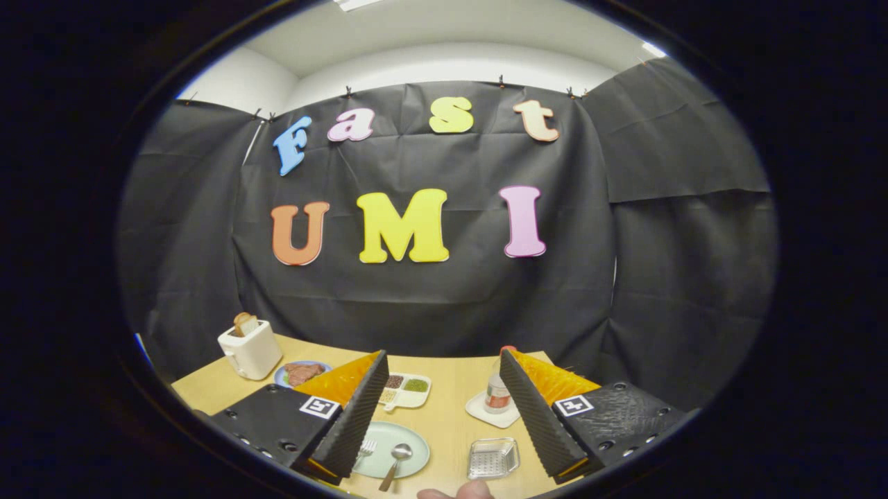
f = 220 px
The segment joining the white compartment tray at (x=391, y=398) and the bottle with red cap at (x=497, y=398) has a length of twenty-six centimetres.
